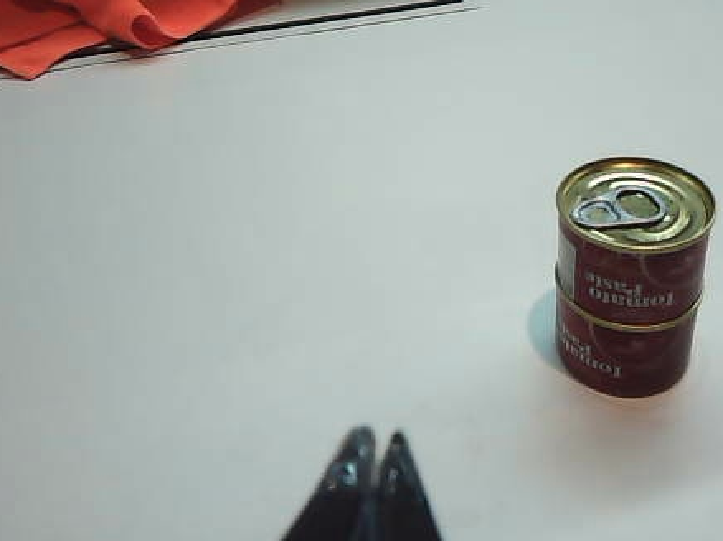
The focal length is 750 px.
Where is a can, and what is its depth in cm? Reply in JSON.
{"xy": [637, 216], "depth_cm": 25.4}
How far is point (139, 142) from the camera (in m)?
0.46
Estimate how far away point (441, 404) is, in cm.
28.6
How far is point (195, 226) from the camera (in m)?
0.39
